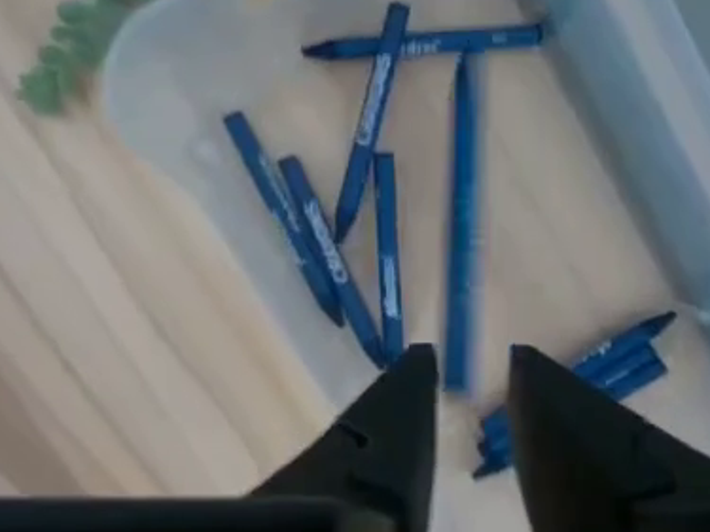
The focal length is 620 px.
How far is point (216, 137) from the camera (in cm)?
23.3
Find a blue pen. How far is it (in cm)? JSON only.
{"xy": [396, 12], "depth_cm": 22.5}
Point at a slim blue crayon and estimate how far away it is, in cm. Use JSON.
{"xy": [464, 184], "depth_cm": 23.9}
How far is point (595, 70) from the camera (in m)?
0.22
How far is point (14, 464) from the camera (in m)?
0.24
